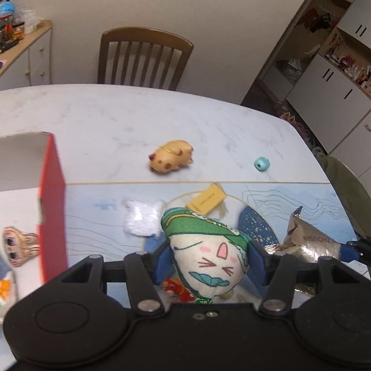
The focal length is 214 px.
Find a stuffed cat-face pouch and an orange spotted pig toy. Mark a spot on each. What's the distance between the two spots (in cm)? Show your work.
Stuffed cat-face pouch: pixel (209, 251), depth: about 12.9 cm
Orange spotted pig toy: pixel (171, 157), depth: about 33.5 cm
Difference across the image: about 11.5 cm
Depth difference = 33.5 - 12.9 = 20.6 cm
Total distance = sqrt(difference across the image^2 + depth difference^2) = sqrt(11.5^2 + 20.6^2) = 23.6 cm
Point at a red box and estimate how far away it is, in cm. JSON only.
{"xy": [53, 206], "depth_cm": 19.1}
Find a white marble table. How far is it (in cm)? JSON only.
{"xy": [102, 120], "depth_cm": 37.0}
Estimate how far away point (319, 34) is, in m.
1.95
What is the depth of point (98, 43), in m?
0.74
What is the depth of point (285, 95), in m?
2.45
